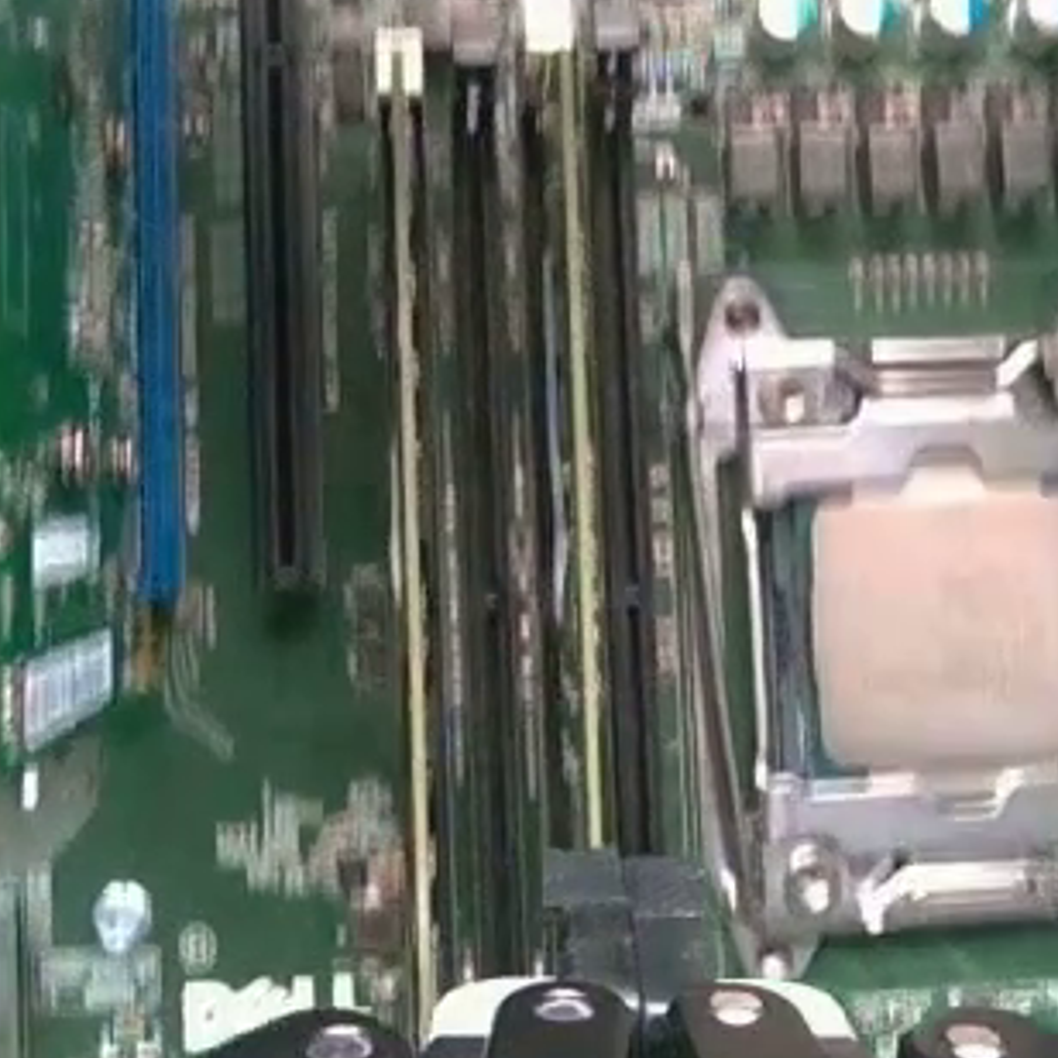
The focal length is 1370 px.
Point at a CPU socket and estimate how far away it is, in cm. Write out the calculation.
Pixel: (973, 733)
Opposite edges: (952, 343), (966, 923)
Apparent size = √((966 - 952)² + (923 - 343)²) = 580 px
Physical size ≈ 8.4 cm
Depth = focal length · physical size / apparent size = 1370 · 8.4 / 580 = 19.8 cm
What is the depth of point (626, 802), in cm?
19.6
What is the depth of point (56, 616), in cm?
14.7
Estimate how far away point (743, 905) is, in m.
0.20
